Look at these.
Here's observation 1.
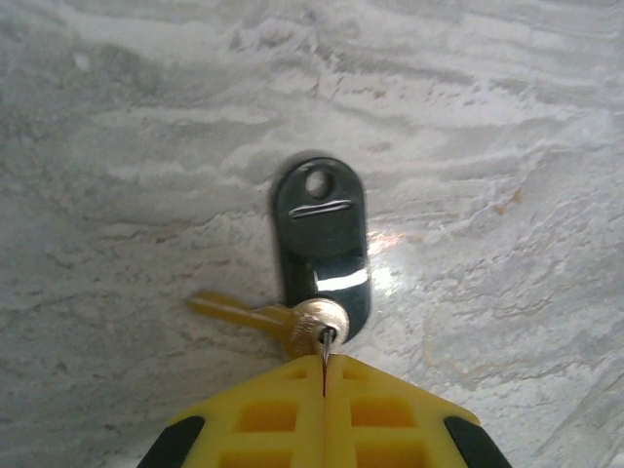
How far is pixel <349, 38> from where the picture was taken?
0.083 meters
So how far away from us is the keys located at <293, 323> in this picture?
0.092 meters
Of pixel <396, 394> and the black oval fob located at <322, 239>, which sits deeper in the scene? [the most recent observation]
The black oval fob located at <322, 239>
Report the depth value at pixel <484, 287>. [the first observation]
0.121 meters
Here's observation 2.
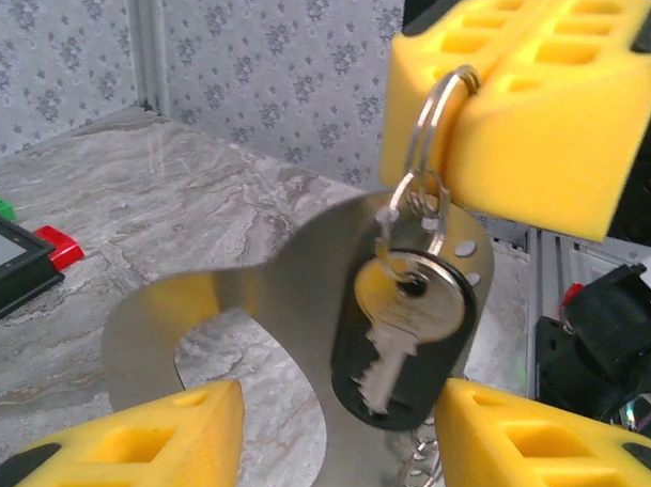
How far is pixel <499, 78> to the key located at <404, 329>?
0.049 meters
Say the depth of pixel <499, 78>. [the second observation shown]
0.069 meters
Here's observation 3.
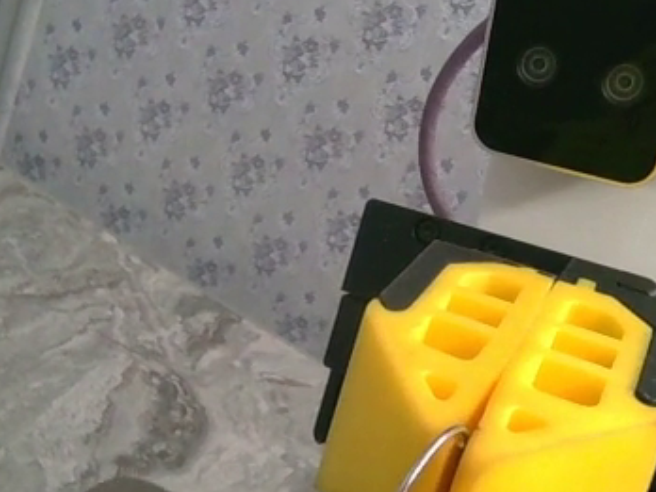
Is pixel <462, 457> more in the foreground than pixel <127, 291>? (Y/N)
Y
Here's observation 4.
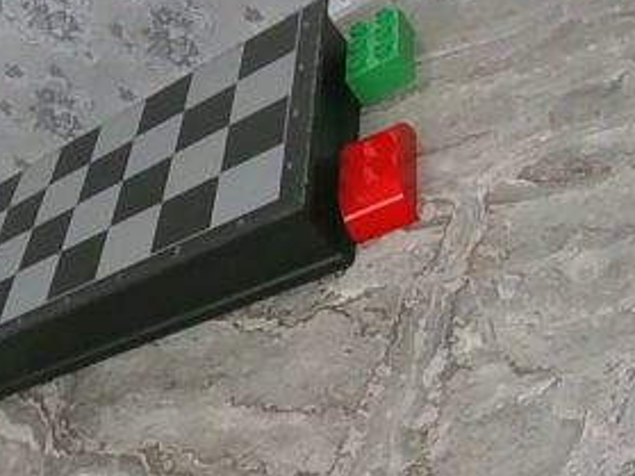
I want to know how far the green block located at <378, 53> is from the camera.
0.497 meters
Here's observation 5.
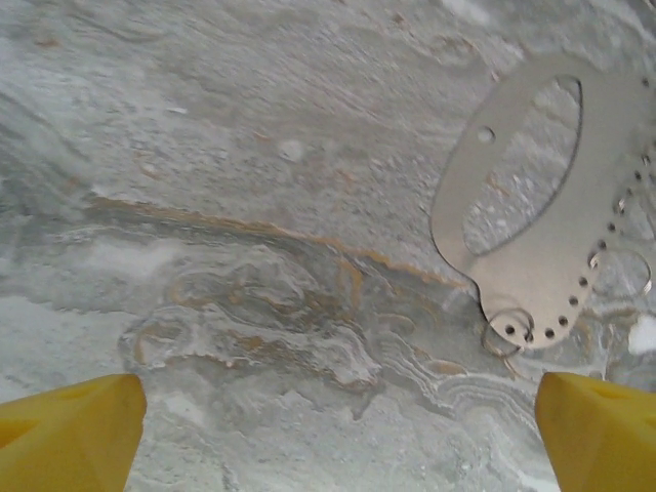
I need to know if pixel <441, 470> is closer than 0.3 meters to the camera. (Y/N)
Y
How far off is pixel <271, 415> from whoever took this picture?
0.160 meters
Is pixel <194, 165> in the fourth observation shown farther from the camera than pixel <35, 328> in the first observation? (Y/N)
Y
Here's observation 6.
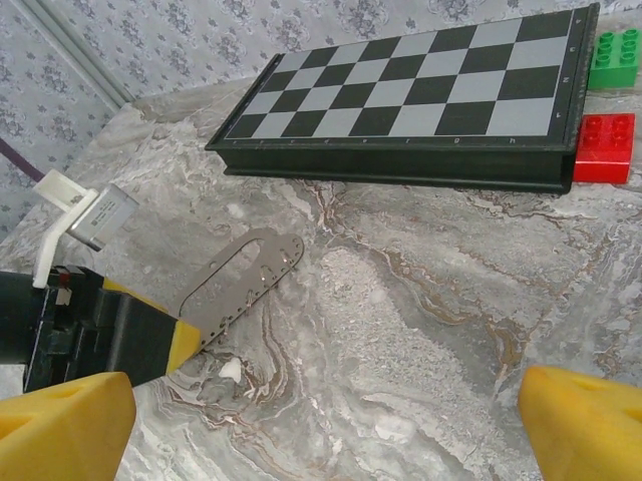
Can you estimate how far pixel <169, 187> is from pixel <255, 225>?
0.178 meters
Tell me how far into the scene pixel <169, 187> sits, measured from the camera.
0.504 meters
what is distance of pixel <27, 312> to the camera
0.227 meters
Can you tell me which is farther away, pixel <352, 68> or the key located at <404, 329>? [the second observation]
Pixel <352, 68>
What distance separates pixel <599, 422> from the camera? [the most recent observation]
0.069 meters
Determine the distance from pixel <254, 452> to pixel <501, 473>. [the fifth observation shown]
0.100 meters
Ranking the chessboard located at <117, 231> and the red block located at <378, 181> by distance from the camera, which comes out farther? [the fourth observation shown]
The chessboard
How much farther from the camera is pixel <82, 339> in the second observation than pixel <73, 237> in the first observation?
0.314 meters
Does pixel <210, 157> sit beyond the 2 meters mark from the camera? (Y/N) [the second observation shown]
N
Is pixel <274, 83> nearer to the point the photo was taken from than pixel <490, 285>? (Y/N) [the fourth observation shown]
N
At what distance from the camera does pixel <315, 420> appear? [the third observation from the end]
0.377 meters
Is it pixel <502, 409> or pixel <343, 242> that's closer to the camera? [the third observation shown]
Pixel <502, 409>
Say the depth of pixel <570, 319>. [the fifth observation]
0.175 meters
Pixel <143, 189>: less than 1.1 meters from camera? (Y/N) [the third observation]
Y
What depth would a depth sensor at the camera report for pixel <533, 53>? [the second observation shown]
0.075 meters
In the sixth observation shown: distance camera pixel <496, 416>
0.219 meters
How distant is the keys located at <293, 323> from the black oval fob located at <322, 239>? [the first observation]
0.021 meters
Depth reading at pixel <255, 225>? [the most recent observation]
0.394 meters
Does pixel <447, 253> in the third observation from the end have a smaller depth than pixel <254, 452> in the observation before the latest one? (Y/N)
N
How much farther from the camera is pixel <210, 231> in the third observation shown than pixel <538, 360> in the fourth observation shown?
0.469 meters
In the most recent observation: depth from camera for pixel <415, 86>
0.361 meters
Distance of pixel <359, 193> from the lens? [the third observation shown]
0.742 meters
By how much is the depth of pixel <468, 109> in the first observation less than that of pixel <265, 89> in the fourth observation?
0.399 meters
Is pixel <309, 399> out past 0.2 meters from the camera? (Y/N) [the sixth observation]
Y
